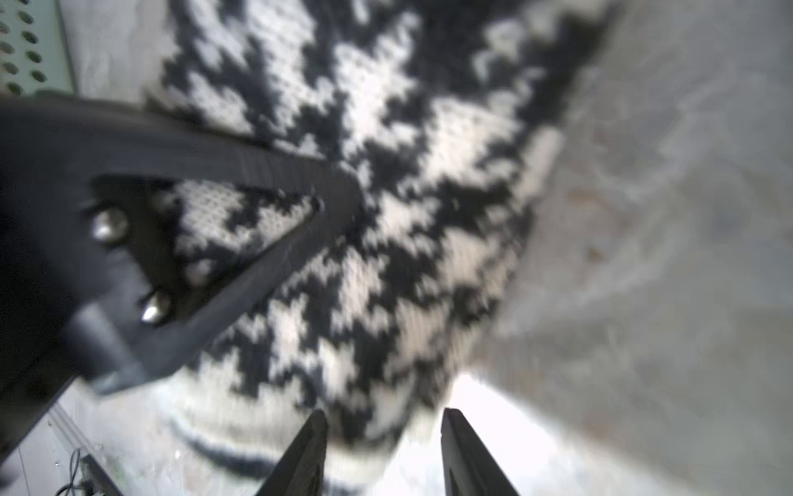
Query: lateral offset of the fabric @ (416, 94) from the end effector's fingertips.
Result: 0.7 cm to the right
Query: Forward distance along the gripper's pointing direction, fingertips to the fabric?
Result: 2.1 cm
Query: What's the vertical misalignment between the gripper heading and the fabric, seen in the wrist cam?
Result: 9.2 cm up
